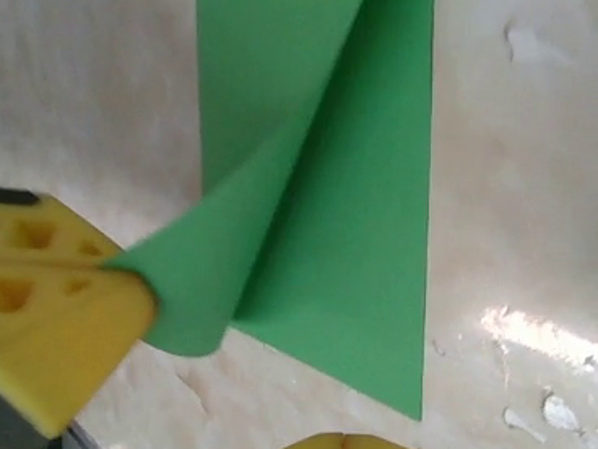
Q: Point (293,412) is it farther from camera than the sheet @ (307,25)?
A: yep
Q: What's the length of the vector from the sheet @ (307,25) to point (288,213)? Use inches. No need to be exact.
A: 2 inches
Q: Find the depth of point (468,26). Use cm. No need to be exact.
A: The depth is 13 centimeters.
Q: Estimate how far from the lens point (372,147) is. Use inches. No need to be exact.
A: Roughly 6 inches from the viewpoint.
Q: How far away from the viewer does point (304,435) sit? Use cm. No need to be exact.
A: Maybe 20 centimeters.
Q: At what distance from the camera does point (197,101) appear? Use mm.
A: Estimated at 219 millimeters.
